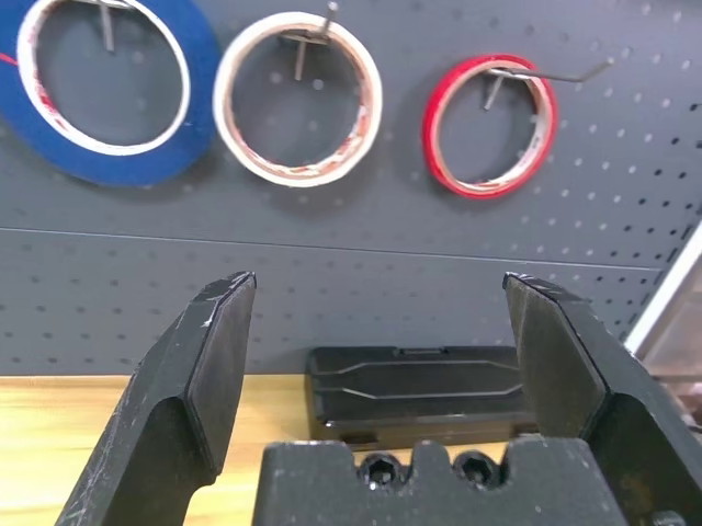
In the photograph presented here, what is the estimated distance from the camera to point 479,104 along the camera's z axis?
0.908 ft

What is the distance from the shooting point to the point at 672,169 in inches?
12.93

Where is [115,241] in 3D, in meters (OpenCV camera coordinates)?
(-0.149, -0.012, 0.278)

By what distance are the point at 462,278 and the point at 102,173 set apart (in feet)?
0.84

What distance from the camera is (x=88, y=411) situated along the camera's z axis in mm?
300

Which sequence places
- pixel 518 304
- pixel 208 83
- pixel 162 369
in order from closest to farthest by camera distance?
pixel 162 369
pixel 518 304
pixel 208 83

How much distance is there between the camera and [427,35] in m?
0.25

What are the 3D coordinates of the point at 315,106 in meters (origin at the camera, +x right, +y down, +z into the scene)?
(-0.019, -0.092, 0.259)

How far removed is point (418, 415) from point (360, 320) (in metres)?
0.08

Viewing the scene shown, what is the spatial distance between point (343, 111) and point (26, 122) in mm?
171

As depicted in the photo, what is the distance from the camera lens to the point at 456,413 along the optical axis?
316mm

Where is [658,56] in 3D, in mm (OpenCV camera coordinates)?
(202, -133, 283)

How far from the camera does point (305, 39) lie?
22.2 cm

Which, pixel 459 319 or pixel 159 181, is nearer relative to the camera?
pixel 159 181

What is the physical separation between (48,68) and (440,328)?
313 mm

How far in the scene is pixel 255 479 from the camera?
279mm

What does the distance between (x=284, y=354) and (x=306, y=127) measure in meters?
0.18

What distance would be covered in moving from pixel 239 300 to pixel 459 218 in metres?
0.23

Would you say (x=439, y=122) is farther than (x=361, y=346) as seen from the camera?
No

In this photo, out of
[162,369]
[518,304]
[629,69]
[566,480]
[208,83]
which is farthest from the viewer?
[629,69]

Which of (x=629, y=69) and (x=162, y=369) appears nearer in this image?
(x=162, y=369)

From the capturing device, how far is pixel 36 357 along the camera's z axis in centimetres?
30.9

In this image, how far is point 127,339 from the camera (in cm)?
31.5
